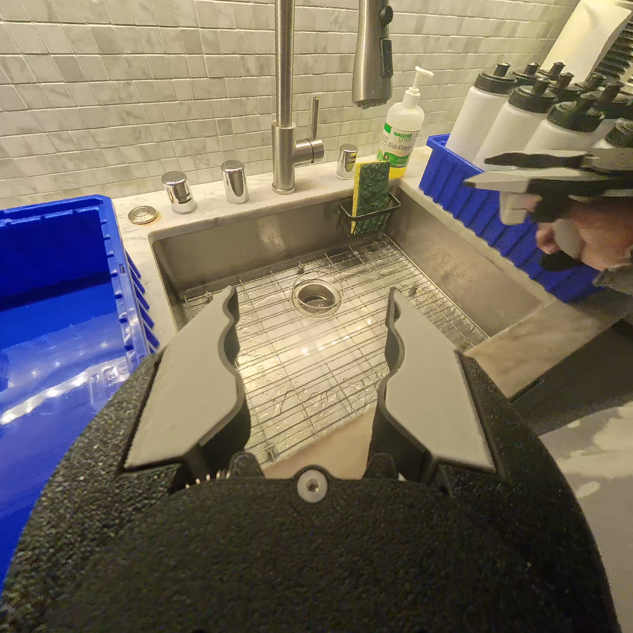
**What depth does the camera see the stainless steel sink at pixel x=239, y=250 at (inches)? Use a full sentence.**
The range from the camera to the stainless steel sink at pixel x=239, y=250 is 23 in.

**Would you say pixel x=430, y=309 is behind pixel x=178, y=249, depth-wise, from the camera's view? Reply YES or NO.**
YES

**What's the range from the camera to pixel x=543, y=5 (inches)? Use a full sentence.**
Relative to the camera, pixel x=543, y=5 sits at a depth of 25 in.

**which one closer to camera, pixel x=124, y=320 or pixel x=26, y=113? Use a full sentence.**
Of pixel x=124, y=320 and pixel x=26, y=113, the shallower in depth is pixel x=124, y=320.

